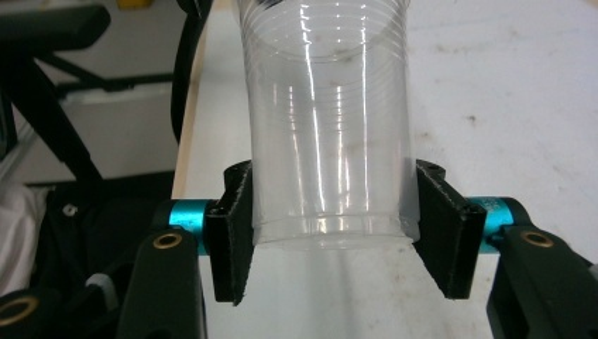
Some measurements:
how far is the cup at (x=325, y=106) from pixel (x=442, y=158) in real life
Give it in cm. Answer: It comes to 19.7 centimetres.
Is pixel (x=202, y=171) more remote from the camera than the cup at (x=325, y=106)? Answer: yes
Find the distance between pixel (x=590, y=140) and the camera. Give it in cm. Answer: I'd estimate 25.1 centimetres.
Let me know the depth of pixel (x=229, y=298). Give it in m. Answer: About 0.081 metres from the camera.
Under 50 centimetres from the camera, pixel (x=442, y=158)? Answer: yes
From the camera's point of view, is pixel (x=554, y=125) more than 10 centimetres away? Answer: yes
